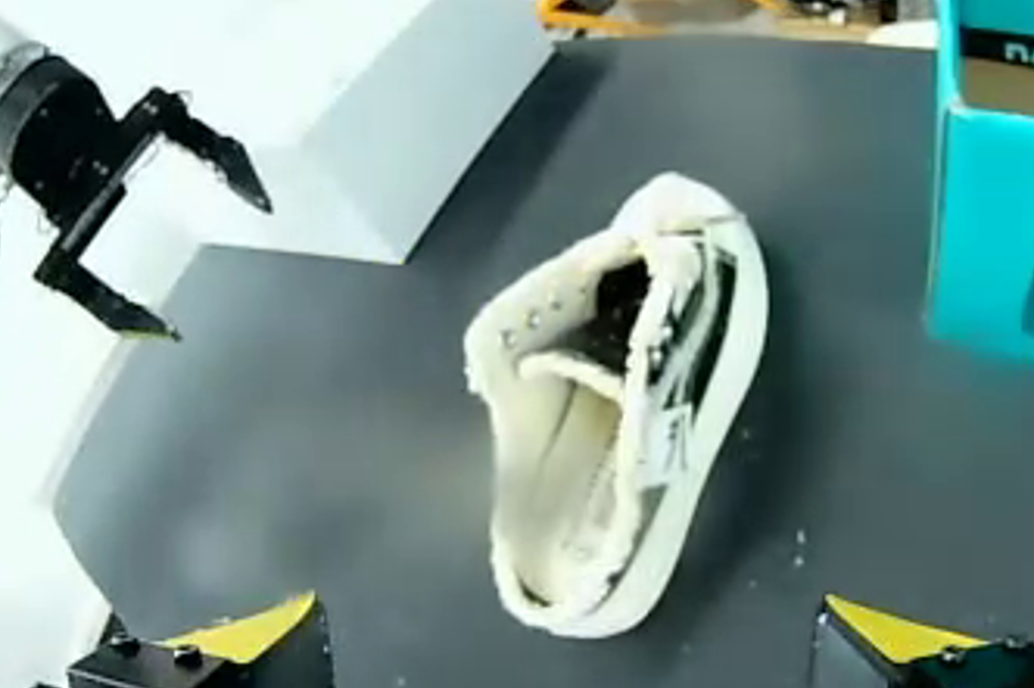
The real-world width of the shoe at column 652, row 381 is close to 13 cm.
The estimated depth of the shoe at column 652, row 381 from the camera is 27 cm.
